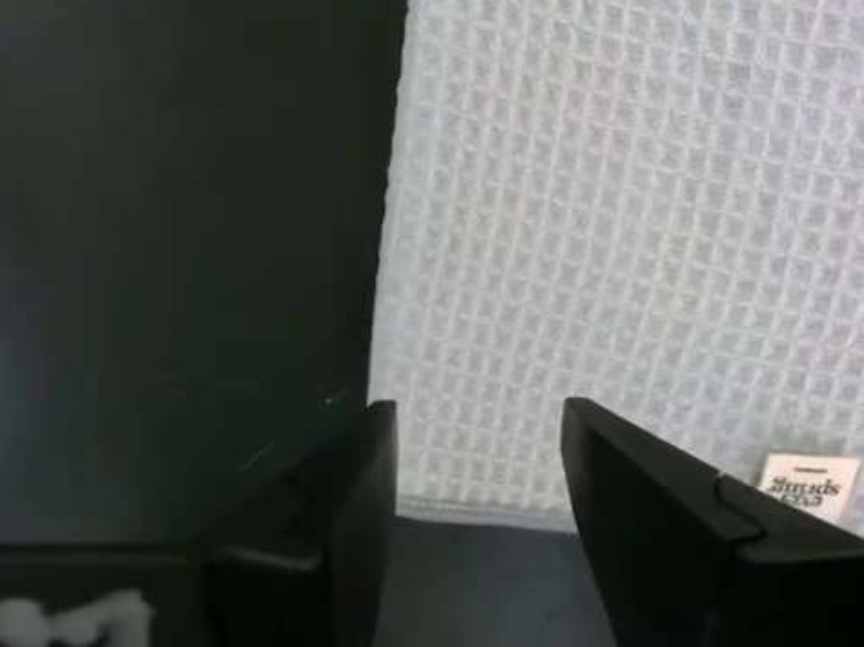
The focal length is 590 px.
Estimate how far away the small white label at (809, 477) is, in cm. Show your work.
Physical size ≈ 2.7 cm
Opposite edges: (764, 462), (850, 492)
Size in pixels = √((850 - 764)² + (492 - 462)²) = 91 px
Depth = focal length · physical size / size in pixels = 590 · 2.7 / 91 = 17.5 cm
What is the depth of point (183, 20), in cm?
17.2
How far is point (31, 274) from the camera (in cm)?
19.2
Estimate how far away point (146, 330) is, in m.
0.190
